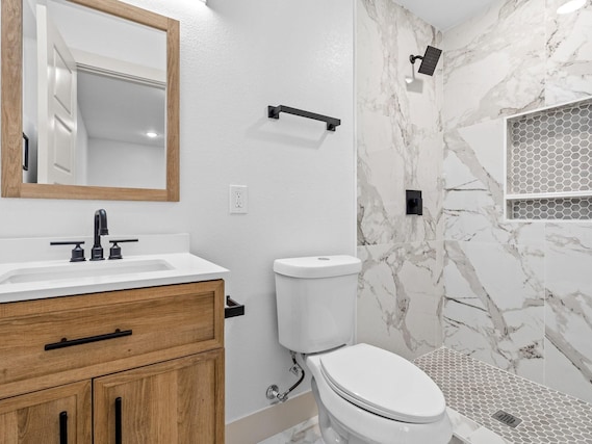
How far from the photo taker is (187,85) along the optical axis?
51.2 inches

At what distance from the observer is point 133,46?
4.04ft

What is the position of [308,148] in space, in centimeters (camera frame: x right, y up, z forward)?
(6, 37, 163)

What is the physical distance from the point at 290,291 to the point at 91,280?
788 mm

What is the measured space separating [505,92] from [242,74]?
1558mm

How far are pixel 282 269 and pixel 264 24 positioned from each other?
3.64ft

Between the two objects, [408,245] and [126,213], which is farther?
[408,245]

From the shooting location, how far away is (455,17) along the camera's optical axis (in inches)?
82.6

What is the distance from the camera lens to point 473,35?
2.08 m

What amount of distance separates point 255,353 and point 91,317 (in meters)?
0.88

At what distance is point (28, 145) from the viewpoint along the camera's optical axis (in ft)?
3.52

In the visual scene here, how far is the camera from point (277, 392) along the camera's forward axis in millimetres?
1518

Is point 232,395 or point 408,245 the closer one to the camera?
point 232,395

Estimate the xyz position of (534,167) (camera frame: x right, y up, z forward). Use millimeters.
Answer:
(1376, 312, 1865)

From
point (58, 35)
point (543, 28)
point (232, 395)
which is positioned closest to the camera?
point (58, 35)

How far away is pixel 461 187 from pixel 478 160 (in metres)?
0.19

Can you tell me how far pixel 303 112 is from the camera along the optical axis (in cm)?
152

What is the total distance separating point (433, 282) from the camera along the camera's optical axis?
218 centimetres

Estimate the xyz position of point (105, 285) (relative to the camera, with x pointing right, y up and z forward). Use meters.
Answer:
(-0.43, -0.14, 0.74)

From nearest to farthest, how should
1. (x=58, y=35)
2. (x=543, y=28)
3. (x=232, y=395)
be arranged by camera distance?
(x=58, y=35)
(x=232, y=395)
(x=543, y=28)

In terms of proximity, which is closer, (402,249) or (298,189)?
(298,189)

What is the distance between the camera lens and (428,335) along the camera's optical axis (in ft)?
7.06

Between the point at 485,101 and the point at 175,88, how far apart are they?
181 centimetres
